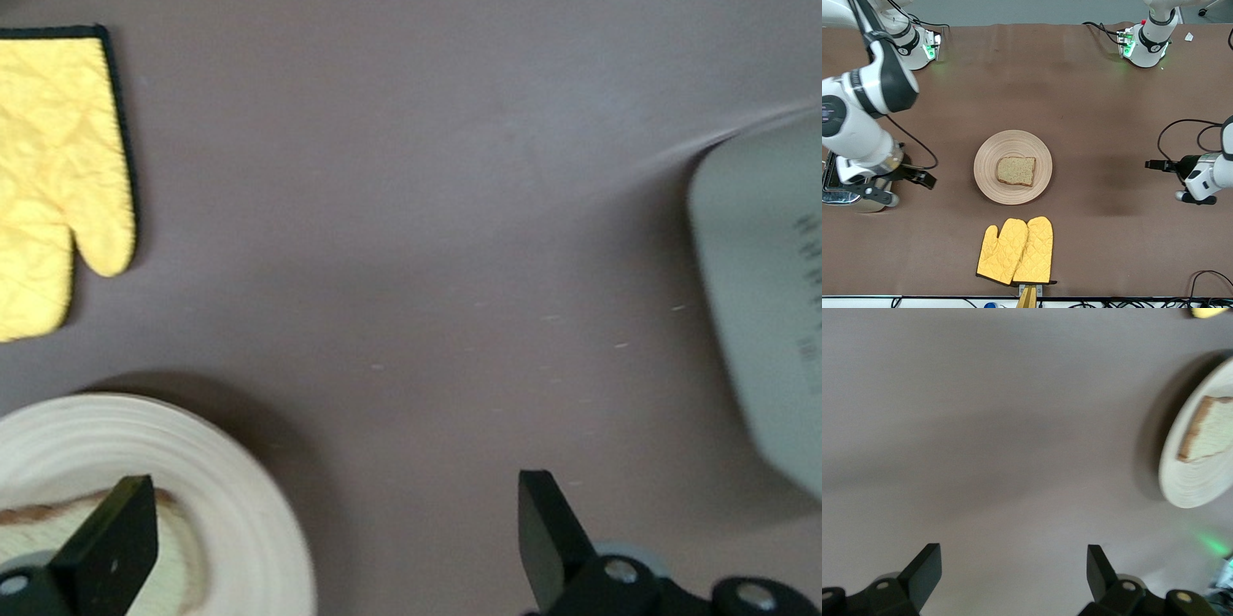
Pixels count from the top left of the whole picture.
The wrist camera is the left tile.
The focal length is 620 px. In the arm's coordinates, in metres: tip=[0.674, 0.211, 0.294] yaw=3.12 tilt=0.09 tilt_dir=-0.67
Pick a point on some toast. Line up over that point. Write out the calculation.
Toast: pixel (181, 562)
Going straight down, the gripper lands at: (390, 315)
Error right in the picture ~ -0.151 m
Error up in the picture ~ -0.177 m
Picture right, in the arm's axes = (cos(yaw), sin(yaw)) = (cos(3.12), sin(3.12)) = (-1.000, 0.022)
Picture up, in the arm's axes = (-sin(yaw), cos(yaw)) = (-0.022, -1.000)
Move = error right * picture right + error up * picture up = -0.151 * (-1.000, 0.022) + (-0.177) * (-0.022, -1.000) = (0.155, 0.174) m
Goal = tip + move = (0.674, 0.211) + (0.155, 0.174) = (0.829, 0.385) m
Length of the move = sqrt(0.155**2 + 0.174**2) = 0.233 m
Lined up before moving (within 0.02 m)? 0.233 >= 0.02, so no
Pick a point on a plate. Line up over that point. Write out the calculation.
Plate: pixel (249, 543)
Going straight down, the gripper lands at: (390, 315)
Error right in the picture ~ -0.102 m
Error up in the picture ~ -0.164 m
Picture right, in the arm's axes = (cos(yaw), sin(yaw)) = (cos(3.12), sin(3.12)) = (-1.000, 0.022)
Picture up, in the arm's axes = (-sin(yaw), cos(yaw)) = (-0.022, -1.000)
Move = error right * picture right + error up * picture up = -0.102 * (-1.000, 0.022) + (-0.164) * (-0.022, -1.000) = (0.106, 0.162) m
Goal = tip + move = (0.674, 0.211) + (0.106, 0.162) = (0.780, 0.373) m
Length of the move = sqrt(0.106**2 + 0.162**2) = 0.194 m
Lined up before moving (within 0.02 m)? 0.194 >= 0.02, so no
